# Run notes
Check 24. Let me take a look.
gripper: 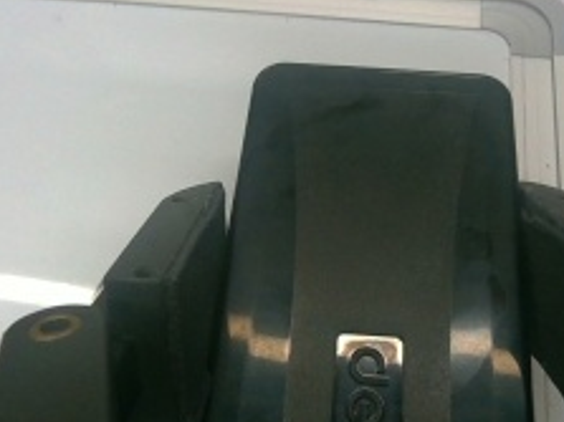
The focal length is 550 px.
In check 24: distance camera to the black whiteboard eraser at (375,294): 0.080m
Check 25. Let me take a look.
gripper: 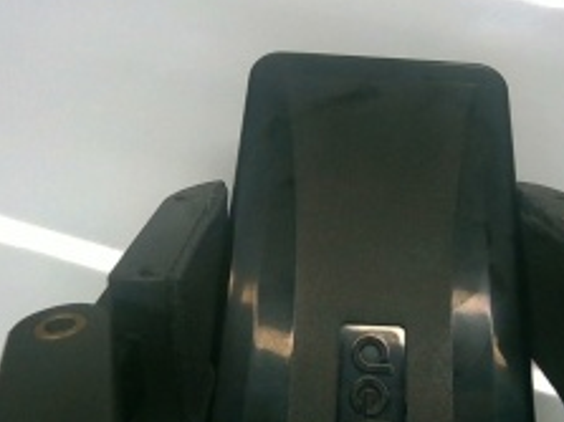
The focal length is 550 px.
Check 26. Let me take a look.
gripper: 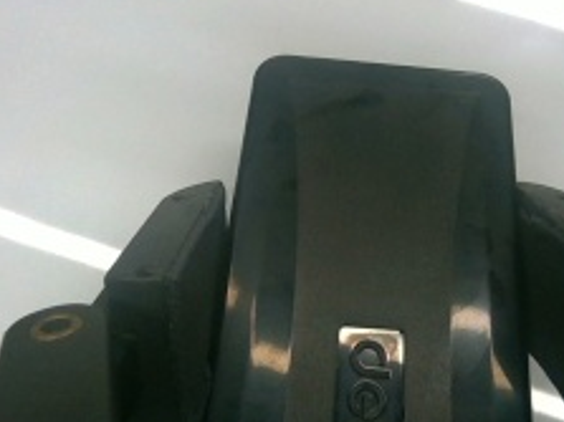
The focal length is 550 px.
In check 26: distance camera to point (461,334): 0.077m
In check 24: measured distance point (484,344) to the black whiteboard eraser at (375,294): 0.017m
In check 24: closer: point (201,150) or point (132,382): point (132,382)
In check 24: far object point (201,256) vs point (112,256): point (112,256)
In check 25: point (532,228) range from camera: 0.083m
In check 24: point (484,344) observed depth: 0.075m
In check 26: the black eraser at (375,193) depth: 0.088m
